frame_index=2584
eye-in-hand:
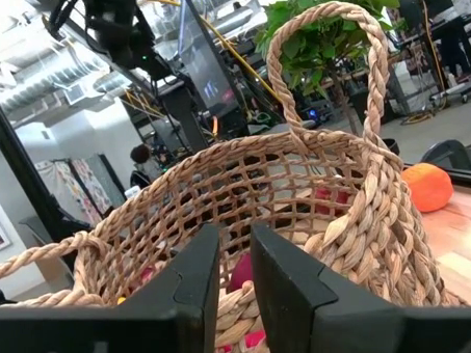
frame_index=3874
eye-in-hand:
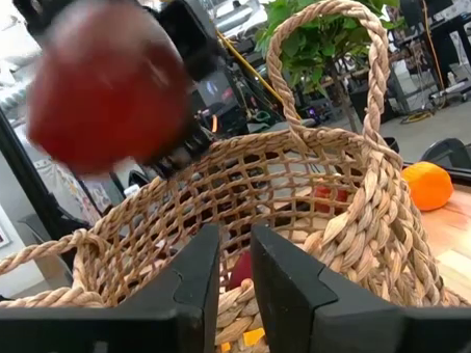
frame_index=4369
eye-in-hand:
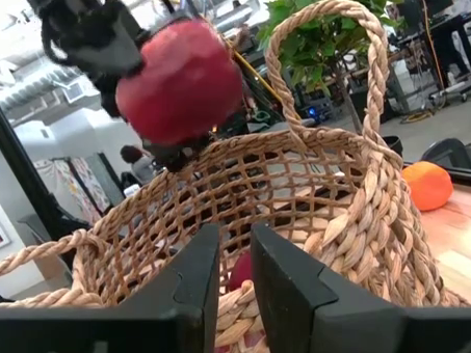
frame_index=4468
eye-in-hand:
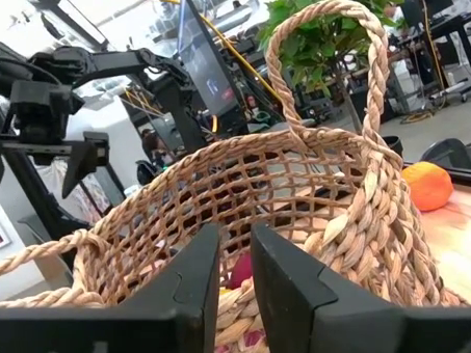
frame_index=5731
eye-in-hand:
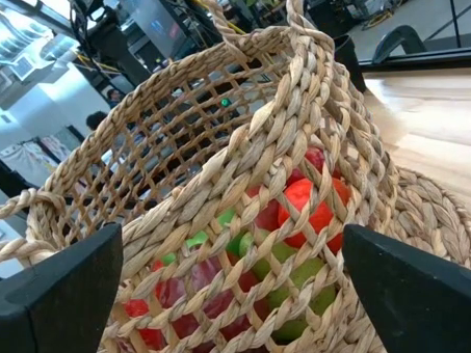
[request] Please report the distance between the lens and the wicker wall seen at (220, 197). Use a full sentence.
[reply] From where the picture was taken, the wicker wall seen at (220, 197) is about 0.16m away.
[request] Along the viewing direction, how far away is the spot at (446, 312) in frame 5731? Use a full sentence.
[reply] As far as I can tell, the spot at (446, 312) in frame 5731 is 0.07m from the camera.
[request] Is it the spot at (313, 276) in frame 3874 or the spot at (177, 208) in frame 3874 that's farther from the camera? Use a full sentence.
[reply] For the spot at (313, 276) in frame 3874 versus the spot at (177, 208) in frame 3874, the deeper object is the spot at (177, 208) in frame 3874.
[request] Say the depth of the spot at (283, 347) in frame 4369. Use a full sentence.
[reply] Looking through the camera, the spot at (283, 347) in frame 4369 is about 0.08m away.
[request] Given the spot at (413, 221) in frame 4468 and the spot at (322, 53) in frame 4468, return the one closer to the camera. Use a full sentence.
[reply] Between the spot at (413, 221) in frame 4468 and the spot at (322, 53) in frame 4468, the one more in the foreground is the spot at (413, 221) in frame 4468.
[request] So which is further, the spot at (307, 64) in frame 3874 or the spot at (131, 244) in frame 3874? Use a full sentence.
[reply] For the spot at (307, 64) in frame 3874 versus the spot at (131, 244) in frame 3874, the deeper object is the spot at (307, 64) in frame 3874.
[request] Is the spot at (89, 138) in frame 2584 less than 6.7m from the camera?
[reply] yes
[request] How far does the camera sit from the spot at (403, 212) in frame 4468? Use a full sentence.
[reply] Seen from the camera, the spot at (403, 212) in frame 4468 lies at a depth of 0.22m.
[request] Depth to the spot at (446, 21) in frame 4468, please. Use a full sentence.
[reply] Seen from the camera, the spot at (446, 21) in frame 4468 lies at a depth of 3.93m.
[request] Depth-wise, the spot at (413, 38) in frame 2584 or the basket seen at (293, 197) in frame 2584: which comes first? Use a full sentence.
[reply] Checking the spot at (413, 38) in frame 2584 against the basket seen at (293, 197) in frame 2584, the one with less depth is the basket seen at (293, 197) in frame 2584.
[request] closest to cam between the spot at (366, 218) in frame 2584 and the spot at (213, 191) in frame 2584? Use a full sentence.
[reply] Of the spot at (366, 218) in frame 2584 and the spot at (213, 191) in frame 2584, the camera is closer to the spot at (366, 218) in frame 2584.
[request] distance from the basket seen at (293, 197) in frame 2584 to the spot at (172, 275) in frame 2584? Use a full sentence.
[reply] The estimated distance from the spot at (172, 275) in frame 2584 to the basket seen at (293, 197) in frame 2584 is 0.33m.
